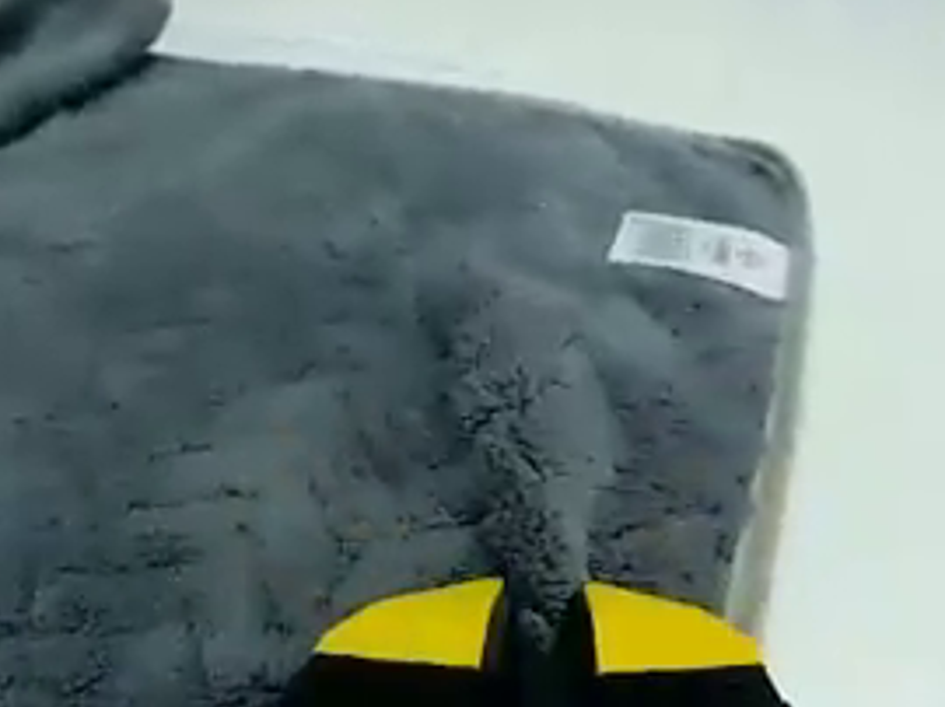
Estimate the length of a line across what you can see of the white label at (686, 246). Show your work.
Actual span ≈ 5.4 cm
Endpoints: (617, 230), (790, 272)
Span in the image = √((790 − 617)² + (272 − 230)²) = 178 px
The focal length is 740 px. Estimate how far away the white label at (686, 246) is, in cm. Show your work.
Distance from the camera = focal length × actual span / span in the image = 740 × 5.4 / 178 = 22.4 cm
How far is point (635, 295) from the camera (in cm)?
19.7
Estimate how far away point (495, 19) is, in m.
0.45
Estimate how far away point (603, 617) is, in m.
0.10
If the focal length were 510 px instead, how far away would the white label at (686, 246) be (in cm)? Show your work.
Distance from the camera = focal length × actual span / span in the image = 510 × 5.4 / 178 = 15.5 cm
